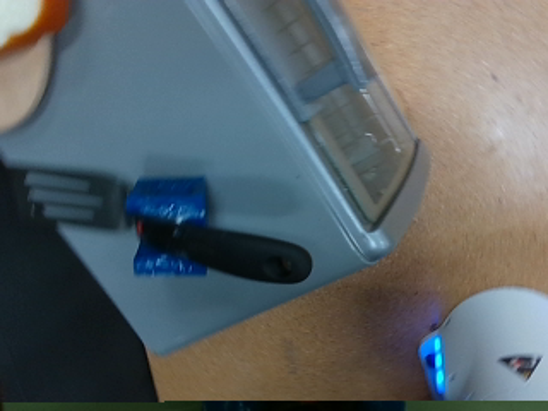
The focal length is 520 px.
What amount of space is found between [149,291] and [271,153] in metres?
0.136

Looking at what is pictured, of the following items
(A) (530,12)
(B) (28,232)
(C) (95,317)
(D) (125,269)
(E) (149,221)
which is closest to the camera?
(E) (149,221)

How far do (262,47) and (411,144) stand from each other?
0.179 meters

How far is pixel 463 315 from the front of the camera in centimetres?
55.3

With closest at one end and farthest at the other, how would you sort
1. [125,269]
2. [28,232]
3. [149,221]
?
[149,221] < [125,269] < [28,232]

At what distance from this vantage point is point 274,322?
641mm

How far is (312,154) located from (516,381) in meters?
0.290

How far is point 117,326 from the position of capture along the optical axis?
0.663 metres

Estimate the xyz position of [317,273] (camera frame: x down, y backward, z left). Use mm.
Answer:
(43, -329, -22)

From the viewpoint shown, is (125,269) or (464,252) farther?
(464,252)

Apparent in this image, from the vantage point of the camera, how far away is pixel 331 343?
0.630m

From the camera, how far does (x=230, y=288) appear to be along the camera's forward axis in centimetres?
34.7

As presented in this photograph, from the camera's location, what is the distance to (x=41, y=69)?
303mm

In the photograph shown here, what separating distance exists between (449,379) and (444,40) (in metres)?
0.323

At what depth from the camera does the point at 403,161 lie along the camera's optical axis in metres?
0.390

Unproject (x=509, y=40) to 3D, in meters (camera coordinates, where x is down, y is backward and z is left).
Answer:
(-0.149, -0.479, -0.206)

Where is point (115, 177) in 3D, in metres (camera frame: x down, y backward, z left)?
(-0.017, -0.335, 0.107)

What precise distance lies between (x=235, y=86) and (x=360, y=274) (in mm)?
347

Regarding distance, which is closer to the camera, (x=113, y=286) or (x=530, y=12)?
(x=113, y=286)

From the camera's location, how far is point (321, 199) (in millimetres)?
310

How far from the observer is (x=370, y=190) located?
336mm

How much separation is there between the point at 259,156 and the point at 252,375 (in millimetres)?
446

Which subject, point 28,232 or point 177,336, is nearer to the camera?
point 177,336
